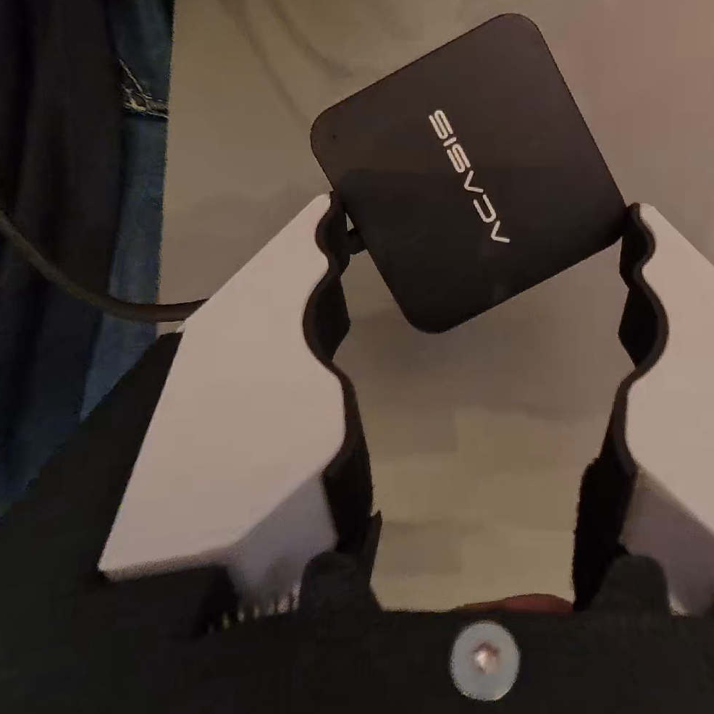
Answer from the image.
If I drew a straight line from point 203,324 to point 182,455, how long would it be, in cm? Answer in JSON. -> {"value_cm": 2.5}
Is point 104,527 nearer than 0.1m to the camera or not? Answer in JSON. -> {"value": true}
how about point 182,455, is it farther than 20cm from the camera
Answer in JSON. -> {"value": false}
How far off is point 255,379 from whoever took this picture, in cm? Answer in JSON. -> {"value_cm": 8.9}
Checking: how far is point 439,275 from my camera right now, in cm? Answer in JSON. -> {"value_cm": 14.1}
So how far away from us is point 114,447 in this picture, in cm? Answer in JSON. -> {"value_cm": 8.3}
